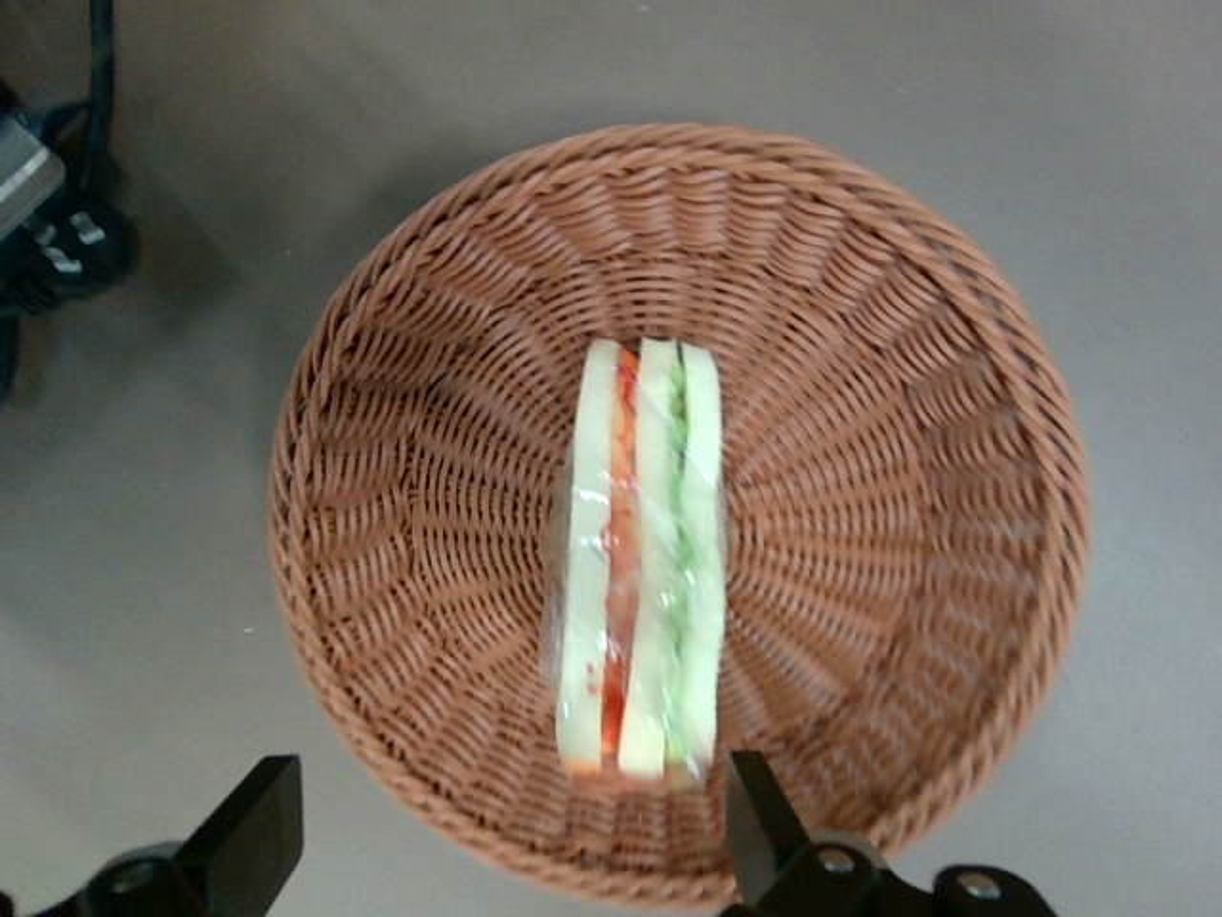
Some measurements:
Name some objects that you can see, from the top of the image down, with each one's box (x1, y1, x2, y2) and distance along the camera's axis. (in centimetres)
- brown wicker basket: [271, 124, 1088, 906], 29.7 cm
- wrapped sandwich: [554, 340, 726, 787], 22.4 cm

